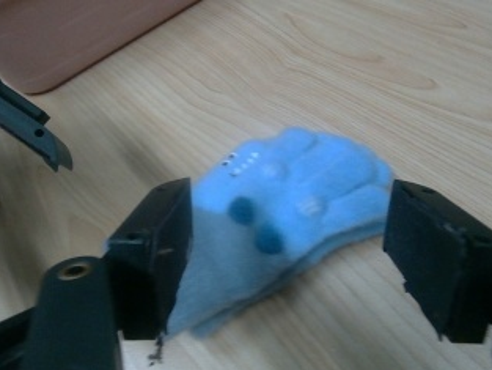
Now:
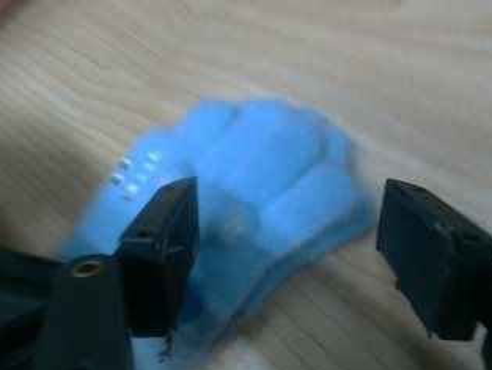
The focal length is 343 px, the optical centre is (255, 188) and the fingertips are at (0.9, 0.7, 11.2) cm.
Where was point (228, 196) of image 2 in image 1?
[308, 189]
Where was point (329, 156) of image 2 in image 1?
[378, 179]
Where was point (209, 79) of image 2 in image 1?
[292, 113]
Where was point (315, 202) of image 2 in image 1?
[364, 205]
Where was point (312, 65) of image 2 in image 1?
[367, 118]
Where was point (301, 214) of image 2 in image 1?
[354, 210]
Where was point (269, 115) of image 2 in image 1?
[340, 144]
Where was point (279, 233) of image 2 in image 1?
[338, 219]
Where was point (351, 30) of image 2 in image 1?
[397, 100]
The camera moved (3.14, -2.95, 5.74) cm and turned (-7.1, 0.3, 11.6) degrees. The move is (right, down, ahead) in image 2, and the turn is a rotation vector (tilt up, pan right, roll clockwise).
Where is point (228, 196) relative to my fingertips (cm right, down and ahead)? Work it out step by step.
Same point in image 1: (308, 189)
Lens distortion: small
With the camera's turn undone = (308, 189) rotated by (7.1, -0.3, -11.6) degrees = (301, 136)
Shift in x = 301 - 228 = 73 px
Pixels from centre = 301 - 255 = 46 px
Depth = (focal length · move right - pixels from centre · move ahead) / shift = (343 · 3.14 - 46 · 5.74) / 73 = (1077.02 - 264.04) / 73 = 812.98 / 73 = 11.1 cm
Right of the camera = (x - centre x) · depth / focal length = (228 - 255) · 11.1 / 343 = -0.9 cm
Down from the camera = (y - centre y) · depth / focal length = (196 - 188) · 11.1 / 343 = 0.3 cm
From the fingertips = (right, down, depth) - fingertips = (-0.9, 0.3, 11.1) - (0.9, 0.7, 11.2) = (-1.8, -0.4, -0.1) cm
Would the fingertips close on that exact spot? yes
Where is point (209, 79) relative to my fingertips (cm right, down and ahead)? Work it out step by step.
Same point in image 1: (292, 113)
Lens distortion: small
With the camera's turn undone = (292, 113) rotated by (7.1, -0.3, -11.6) degrees = (271, 61)
Shift in x = 271 - 209 = 62 px
Pixels from centre = 271 - 255 = 16 px
Depth = (focal length · move right - pixels from centre · move ahead) / shift = (343 · 3.14 - 16 · 5.74) / 62 = (1077.02 - 91.84) / 62 = 985.18 / 62 = 15.9 cm
Right of the camera = (x - centre x) · depth / focal length = (209 - 255) · 15.9 / 343 = -2.1 cm
Down from the camera = (y - centre y) · depth / focal length = (79 - 188) · 15.9 / 343 = -5.1 cm
From the fingertips = (right, down, depth) - fingertips = (-2.1, -5.1, 15.9) - (0.9, 0.7, 11.2) = (-3.0, -5.8, 4.7) cm
Would the fingertips close on that exact spot? no
